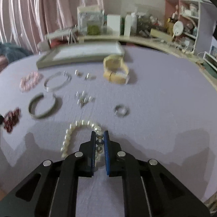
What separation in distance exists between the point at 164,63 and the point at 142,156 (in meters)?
0.353

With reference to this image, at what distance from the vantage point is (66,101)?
18.3cm

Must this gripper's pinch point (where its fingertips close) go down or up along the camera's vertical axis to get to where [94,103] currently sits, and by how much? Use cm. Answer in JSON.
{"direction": "up", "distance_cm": 4.6}

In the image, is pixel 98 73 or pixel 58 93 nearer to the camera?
pixel 58 93

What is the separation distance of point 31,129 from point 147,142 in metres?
0.192

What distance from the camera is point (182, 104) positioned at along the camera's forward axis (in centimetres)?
18.8

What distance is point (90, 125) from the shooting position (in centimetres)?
14.9

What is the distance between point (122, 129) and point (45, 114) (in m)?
0.135

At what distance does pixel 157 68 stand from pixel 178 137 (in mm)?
227

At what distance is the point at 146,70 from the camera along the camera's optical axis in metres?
0.269

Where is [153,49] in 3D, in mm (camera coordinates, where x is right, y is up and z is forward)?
(341, 433, 624)

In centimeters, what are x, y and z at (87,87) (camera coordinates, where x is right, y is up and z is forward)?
(-4.4, 4.4, 21.0)

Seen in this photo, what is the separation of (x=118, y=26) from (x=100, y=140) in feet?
2.797

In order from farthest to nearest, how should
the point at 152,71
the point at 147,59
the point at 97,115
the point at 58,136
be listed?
the point at 147,59
the point at 152,71
the point at 97,115
the point at 58,136

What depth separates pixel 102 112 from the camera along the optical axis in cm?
16.9

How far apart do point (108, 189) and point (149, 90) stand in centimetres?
19.9

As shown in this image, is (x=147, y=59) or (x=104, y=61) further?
(x=147, y=59)

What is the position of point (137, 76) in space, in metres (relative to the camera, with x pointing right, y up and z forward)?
(0.072, 0.078, 0.241)

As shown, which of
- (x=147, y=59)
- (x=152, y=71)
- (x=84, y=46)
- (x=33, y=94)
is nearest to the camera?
(x=33, y=94)

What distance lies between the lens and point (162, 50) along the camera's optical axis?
0.556 metres

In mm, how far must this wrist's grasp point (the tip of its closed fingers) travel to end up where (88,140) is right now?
21

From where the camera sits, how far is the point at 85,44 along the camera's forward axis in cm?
39.1

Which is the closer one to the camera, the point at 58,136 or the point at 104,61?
the point at 58,136

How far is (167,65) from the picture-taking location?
1.023ft

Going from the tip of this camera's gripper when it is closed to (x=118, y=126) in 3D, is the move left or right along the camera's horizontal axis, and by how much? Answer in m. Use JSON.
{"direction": "right", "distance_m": 0.024}

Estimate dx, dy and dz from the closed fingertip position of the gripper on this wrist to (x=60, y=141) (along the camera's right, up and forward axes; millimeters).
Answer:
(-60, -12, 3)

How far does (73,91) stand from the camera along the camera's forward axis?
200mm
